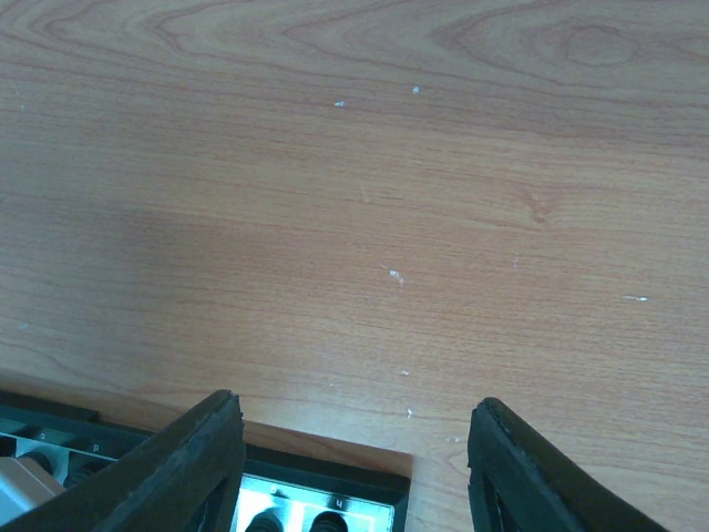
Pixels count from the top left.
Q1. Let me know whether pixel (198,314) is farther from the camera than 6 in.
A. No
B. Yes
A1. B

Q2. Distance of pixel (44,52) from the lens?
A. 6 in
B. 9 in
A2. B

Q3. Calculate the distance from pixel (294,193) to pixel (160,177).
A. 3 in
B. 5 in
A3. A

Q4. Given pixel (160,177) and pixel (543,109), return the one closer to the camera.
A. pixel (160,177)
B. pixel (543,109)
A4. B

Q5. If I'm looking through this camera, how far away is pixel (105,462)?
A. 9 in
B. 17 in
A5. A

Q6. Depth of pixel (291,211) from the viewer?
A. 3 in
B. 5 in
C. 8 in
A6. C

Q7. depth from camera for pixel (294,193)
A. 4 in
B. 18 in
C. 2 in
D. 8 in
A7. D

